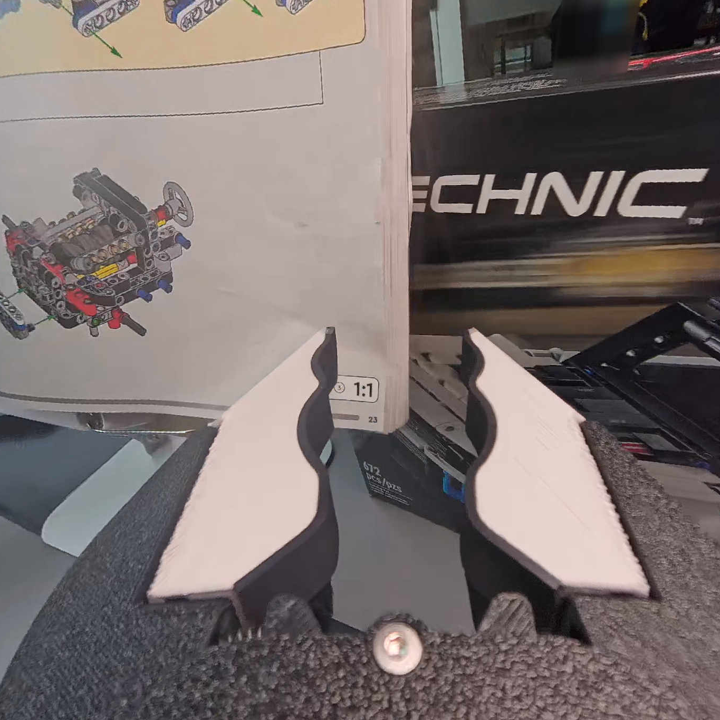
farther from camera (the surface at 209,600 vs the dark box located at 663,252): the dark box located at 663,252
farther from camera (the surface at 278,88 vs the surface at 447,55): the surface at 447,55
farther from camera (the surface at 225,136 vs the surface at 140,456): the surface at 140,456
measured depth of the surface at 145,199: 18 centimeters
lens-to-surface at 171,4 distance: 16 centimeters
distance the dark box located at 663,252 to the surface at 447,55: 364 centimeters
